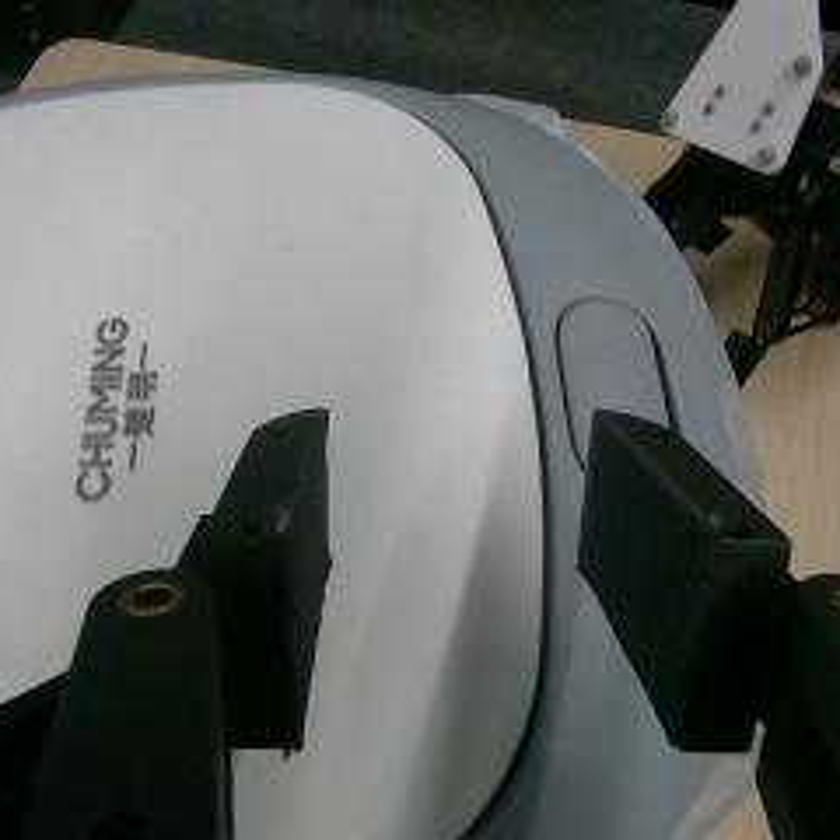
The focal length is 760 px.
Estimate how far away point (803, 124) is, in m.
0.296
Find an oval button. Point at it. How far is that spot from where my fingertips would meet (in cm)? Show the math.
Where the fingertips would meet: pixel (461, 463), depth ≈ 11.2 cm
Oval button: pixel (614, 376), depth ≈ 14.5 cm
Ahead = object depth - fingertip depth = 14.5 - 11.2 = 3.3 cm
Right of the fingertips ≈ 3.3 cm
Down from the fingertips ≈ -1.5 cm
Distance = √(ahead² + right² + down²) = √(3.3² + 3.3² + (-1.5)²) = 4.9 cm
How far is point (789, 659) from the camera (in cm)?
6.9
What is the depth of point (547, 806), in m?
0.116
